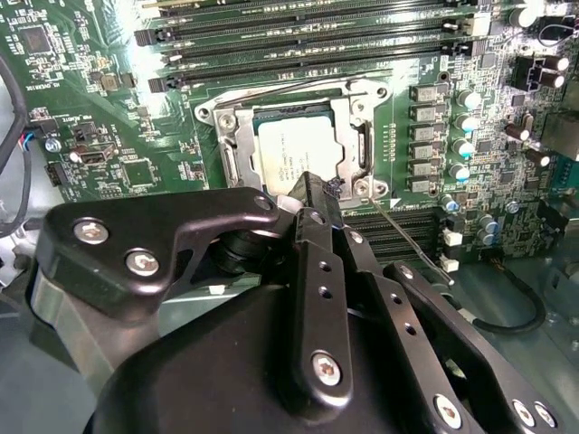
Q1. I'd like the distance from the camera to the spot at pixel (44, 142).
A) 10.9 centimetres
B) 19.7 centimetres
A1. B

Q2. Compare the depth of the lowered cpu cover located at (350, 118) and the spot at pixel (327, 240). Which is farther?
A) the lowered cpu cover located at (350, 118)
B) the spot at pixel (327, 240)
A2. A

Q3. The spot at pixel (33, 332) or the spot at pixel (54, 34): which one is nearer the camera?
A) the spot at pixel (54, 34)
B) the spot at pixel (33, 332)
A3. B

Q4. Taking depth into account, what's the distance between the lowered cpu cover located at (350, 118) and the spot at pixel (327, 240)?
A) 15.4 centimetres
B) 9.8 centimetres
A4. B

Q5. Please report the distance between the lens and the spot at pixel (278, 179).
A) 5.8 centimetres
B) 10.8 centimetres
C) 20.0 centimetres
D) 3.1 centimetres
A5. C

